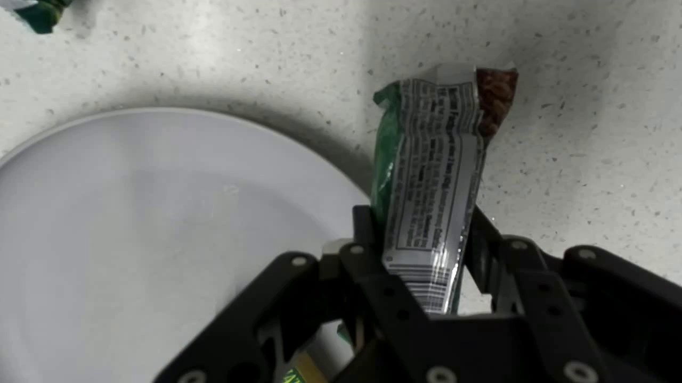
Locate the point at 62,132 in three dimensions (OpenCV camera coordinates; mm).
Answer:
(-137, -26, 188)

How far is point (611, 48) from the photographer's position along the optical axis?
7.77 inches

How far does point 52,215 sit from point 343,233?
0.155 m

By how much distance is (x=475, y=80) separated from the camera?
143 mm

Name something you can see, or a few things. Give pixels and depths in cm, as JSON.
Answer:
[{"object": "bar", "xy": [436, 173], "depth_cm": 13.9}]

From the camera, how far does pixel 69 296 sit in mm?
220

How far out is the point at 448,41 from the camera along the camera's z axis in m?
0.194

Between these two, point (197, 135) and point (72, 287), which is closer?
point (197, 135)

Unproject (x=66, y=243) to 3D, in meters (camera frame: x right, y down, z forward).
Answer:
(-0.151, 0.031, 0.212)

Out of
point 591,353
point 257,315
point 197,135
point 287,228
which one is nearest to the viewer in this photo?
point 591,353

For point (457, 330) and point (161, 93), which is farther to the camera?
point (161, 93)

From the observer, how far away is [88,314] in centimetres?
22.4

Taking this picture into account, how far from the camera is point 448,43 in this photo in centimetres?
19.4

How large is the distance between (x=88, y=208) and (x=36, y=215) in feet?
0.087

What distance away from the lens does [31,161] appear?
0.634 ft

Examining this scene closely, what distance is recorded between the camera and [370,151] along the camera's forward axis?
20.8 centimetres

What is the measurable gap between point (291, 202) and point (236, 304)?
0.364 feet

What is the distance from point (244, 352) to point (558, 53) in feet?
0.661
